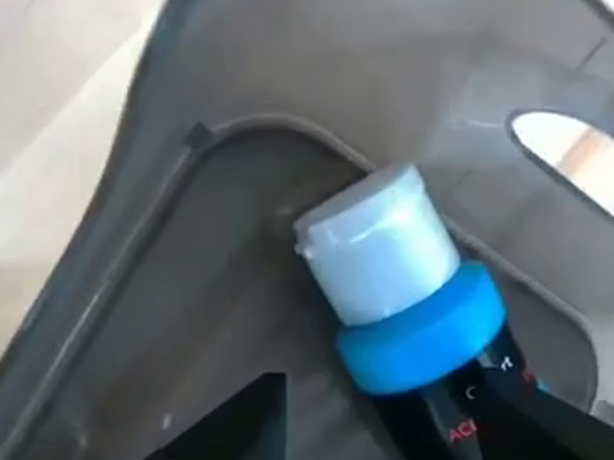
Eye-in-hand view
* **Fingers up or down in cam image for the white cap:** up
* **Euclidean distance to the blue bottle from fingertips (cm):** 1.1
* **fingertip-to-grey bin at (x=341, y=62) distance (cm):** 7.1
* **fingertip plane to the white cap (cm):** 1.4
